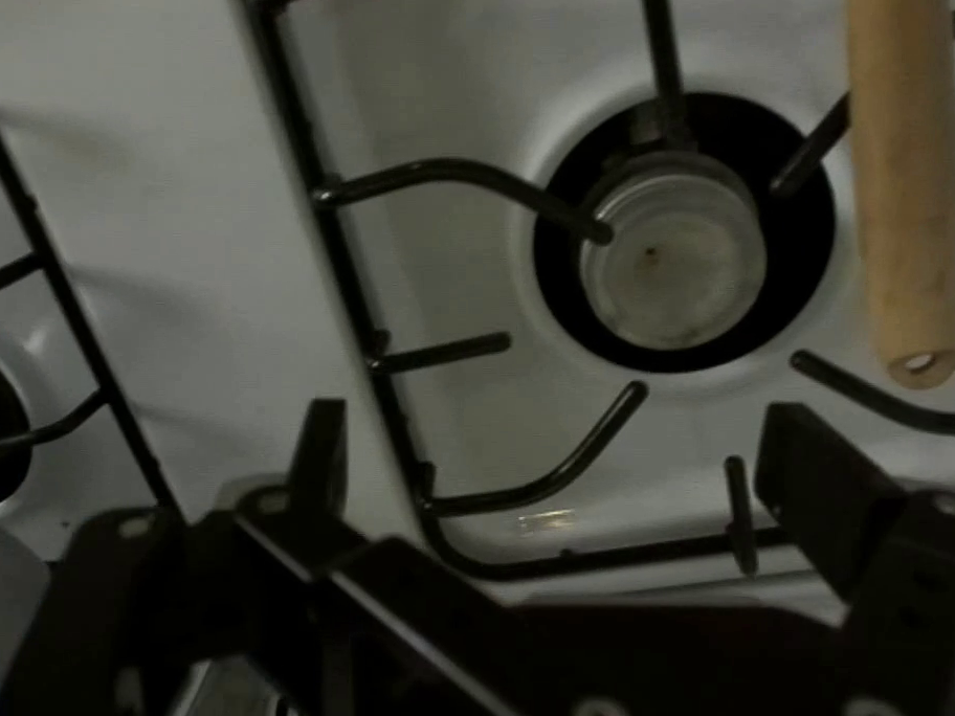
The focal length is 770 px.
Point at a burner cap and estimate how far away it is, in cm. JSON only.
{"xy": [671, 280], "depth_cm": 26.3}
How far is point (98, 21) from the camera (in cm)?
24.8
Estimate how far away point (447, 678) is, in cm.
7.7
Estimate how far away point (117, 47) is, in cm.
25.0
